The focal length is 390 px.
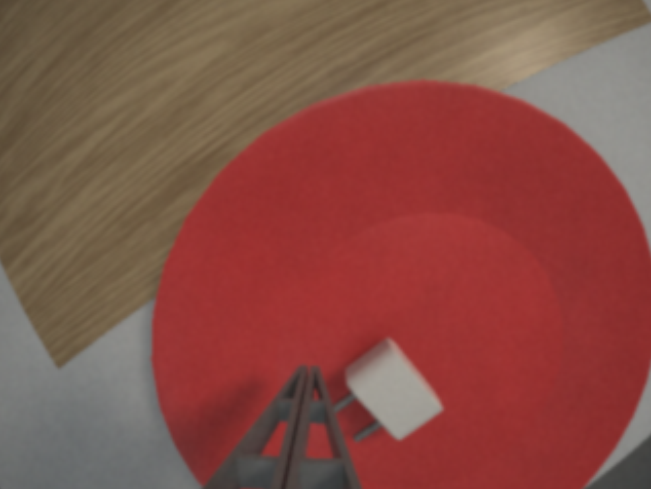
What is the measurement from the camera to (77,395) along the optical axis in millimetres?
182

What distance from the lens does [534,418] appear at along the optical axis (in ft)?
0.561

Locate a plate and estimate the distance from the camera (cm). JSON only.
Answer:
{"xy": [428, 268], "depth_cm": 16.5}

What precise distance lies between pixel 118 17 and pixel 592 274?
27.3 centimetres

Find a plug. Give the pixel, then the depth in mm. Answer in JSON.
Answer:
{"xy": [389, 391], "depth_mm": 148}

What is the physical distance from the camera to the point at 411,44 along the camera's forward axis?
160mm

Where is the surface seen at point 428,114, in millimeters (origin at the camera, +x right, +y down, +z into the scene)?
(40, -52, 145)

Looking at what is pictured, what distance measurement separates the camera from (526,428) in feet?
0.563

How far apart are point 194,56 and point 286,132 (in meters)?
0.069

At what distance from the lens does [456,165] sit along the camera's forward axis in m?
0.154

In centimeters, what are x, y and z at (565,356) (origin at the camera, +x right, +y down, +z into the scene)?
(12.4, 5.6, 16.7)

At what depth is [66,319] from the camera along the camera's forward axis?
0.175 meters

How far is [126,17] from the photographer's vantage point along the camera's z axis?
0.160 meters

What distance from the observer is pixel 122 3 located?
16.0 centimetres

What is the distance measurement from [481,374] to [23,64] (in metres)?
0.305
